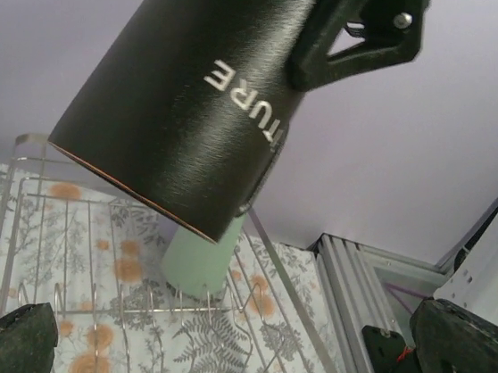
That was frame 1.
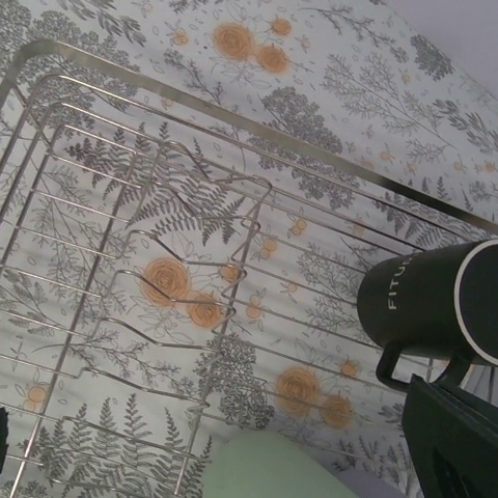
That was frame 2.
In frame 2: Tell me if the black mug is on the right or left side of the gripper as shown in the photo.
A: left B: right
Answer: B
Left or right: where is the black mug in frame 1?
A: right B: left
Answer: B
